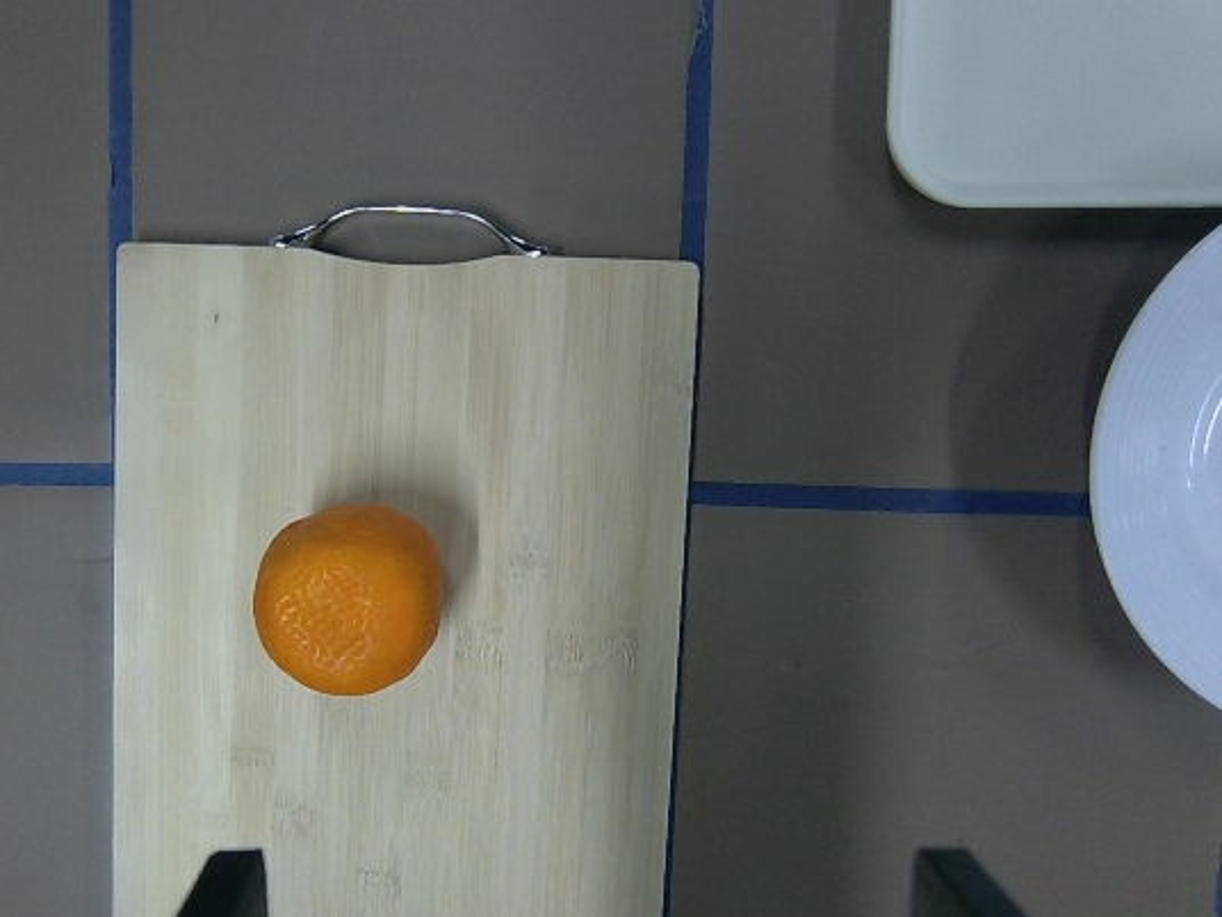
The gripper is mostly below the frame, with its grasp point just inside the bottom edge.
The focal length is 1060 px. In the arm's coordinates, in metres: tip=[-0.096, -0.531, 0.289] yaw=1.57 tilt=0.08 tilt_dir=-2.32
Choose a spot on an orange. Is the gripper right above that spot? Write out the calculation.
Orange: at (349, 601)
Spot straight below the gripper: (575, 595)
Offset right in the picture ≈ -0.081 m
Offset up in the picture ≈ 0.009 m
Picture right, in the arm's axes = (cos(yaw), sin(yaw)) = (cos(1.57), sin(1.57)) = (0.001, 1.000)
Picture up, in the arm's axes = (-sin(yaw), cos(yaw)) = (-1.000, 0.001)
Move = offset right · picture right + offset up · picture up = -0.081 · (0.001, 1.000) + 0.009 · (-1.000, 0.001) = (-0.009, -0.081) m
Target = tip + move = (-0.096, -0.531) + (-0.009, -0.081) = (-0.105, -0.612) m
Distance to move = √((-0.009)² + (-0.081)²) = 0.081 m
Lined up (within 0.02 m)? 0.081 ≥ 0.02, so no
